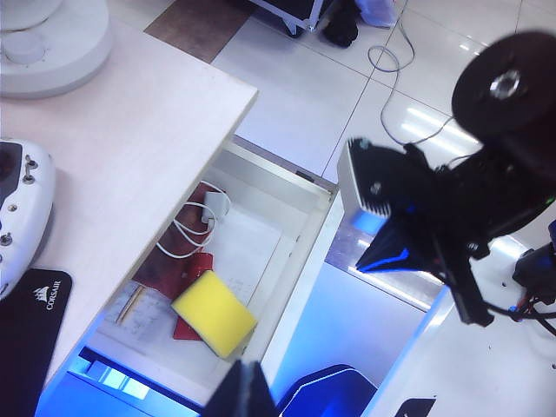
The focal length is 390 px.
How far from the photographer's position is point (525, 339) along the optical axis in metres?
0.476

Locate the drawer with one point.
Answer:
(300, 255)

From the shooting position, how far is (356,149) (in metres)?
0.279

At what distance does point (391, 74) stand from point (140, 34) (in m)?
1.493

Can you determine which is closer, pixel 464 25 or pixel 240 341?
pixel 240 341

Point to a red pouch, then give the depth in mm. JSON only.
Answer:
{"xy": [191, 270], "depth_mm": 586}

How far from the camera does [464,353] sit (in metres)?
0.453

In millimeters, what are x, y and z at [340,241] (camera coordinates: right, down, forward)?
(191, 108, 1352)

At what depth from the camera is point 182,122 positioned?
20.78 inches

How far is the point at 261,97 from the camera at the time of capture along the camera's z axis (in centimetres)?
161.5

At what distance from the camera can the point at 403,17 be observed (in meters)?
2.072

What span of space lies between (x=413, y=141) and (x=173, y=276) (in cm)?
135.0

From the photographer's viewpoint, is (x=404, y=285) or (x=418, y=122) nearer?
(x=404, y=285)

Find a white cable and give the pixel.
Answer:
(195, 230)

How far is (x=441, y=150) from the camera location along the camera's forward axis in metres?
1.672

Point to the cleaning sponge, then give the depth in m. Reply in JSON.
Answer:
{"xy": [214, 313], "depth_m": 0.537}

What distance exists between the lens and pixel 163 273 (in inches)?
22.76

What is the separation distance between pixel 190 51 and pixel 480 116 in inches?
63.86

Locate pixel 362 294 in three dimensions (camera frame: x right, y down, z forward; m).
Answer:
(0.249, 0.273, 1.273)

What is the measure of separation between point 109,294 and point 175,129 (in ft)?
0.737
